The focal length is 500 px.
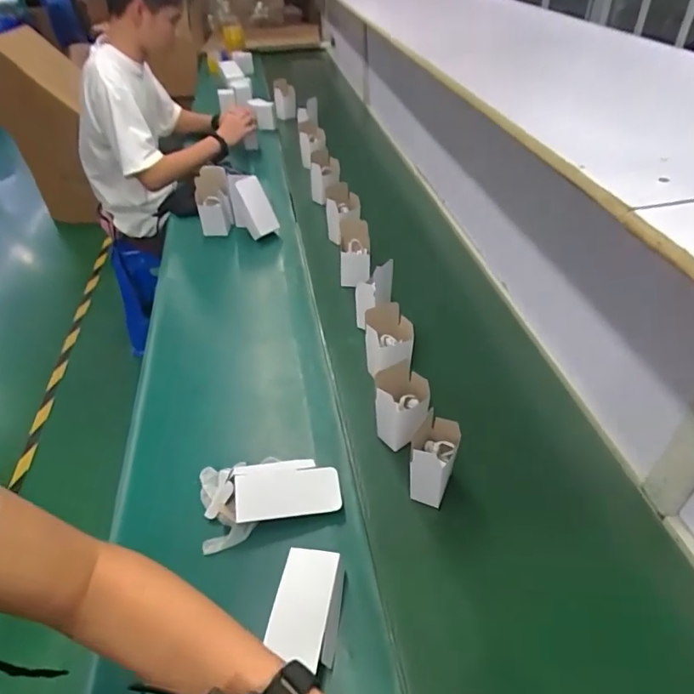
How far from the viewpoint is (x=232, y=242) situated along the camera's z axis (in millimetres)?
1363

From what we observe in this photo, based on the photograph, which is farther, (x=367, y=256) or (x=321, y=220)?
(x=321, y=220)

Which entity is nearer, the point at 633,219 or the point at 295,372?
the point at 633,219

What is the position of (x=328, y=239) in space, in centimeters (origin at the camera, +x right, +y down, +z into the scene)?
(-4.9, -28.9, 134.6)

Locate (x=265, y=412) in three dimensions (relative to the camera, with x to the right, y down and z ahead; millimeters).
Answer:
(-149, 119, 918)

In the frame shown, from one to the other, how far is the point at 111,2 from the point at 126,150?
48.2 centimetres

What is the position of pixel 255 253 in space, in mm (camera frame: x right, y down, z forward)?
(-245, -252, 1339)

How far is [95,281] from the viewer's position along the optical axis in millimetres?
2609

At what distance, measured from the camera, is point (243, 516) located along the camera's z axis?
67.4 cm

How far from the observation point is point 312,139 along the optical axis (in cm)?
166.2

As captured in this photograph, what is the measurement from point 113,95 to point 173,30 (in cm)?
41.1

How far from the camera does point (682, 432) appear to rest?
63.8 cm

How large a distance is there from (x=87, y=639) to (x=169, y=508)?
30.29 inches

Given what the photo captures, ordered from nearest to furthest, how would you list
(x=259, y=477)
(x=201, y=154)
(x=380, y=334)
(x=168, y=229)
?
(x=259, y=477), (x=380, y=334), (x=168, y=229), (x=201, y=154)

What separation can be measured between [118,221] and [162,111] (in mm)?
523

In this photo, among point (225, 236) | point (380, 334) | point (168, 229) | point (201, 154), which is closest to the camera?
point (380, 334)

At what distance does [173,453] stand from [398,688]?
740 millimetres

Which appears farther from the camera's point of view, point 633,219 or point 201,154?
point 201,154

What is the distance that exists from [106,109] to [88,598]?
1.541 meters

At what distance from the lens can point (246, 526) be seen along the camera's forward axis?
26.76 inches

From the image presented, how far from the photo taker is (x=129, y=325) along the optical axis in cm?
205.5

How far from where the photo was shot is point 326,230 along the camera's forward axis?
134.7 cm

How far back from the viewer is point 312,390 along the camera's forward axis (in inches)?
34.68
